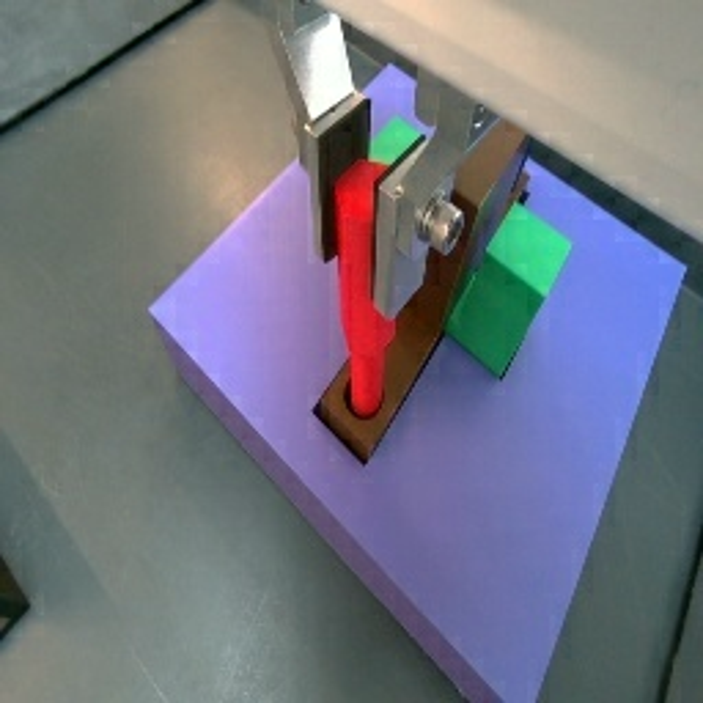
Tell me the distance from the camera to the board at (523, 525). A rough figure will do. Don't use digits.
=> One hundred ninety-eight millimetres.
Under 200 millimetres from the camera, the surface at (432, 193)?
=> Yes.
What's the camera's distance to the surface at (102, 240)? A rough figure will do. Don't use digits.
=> Three hundred fifteen millimetres.
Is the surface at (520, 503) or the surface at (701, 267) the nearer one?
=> The surface at (520, 503).
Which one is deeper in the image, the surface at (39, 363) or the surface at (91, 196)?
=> The surface at (91, 196).
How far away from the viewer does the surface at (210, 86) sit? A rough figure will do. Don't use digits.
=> Three hundred eighty-eight millimetres.
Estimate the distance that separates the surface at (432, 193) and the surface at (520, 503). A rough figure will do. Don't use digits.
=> One hundred forty millimetres.
